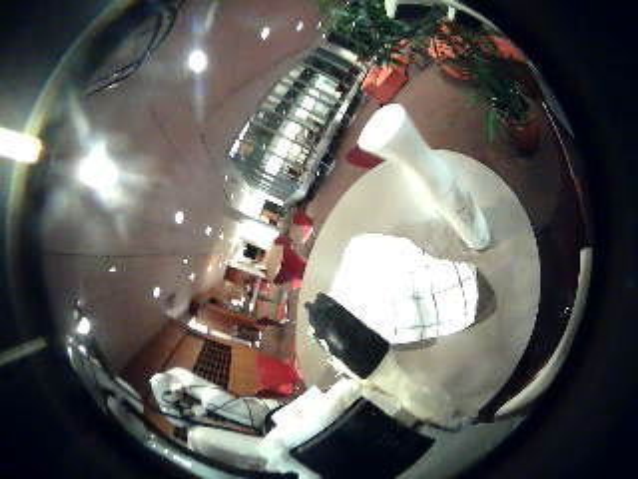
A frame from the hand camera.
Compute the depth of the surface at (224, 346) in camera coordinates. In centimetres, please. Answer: 327.7 centimetres.
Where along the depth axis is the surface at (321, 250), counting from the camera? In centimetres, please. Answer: 83.3 centimetres.
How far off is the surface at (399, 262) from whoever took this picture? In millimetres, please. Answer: 319 millimetres.
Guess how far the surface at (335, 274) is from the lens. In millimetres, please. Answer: 605 millimetres.
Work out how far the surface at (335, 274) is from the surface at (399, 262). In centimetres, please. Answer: 32.2 centimetres.
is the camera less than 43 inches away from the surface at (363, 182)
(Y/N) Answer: Y.
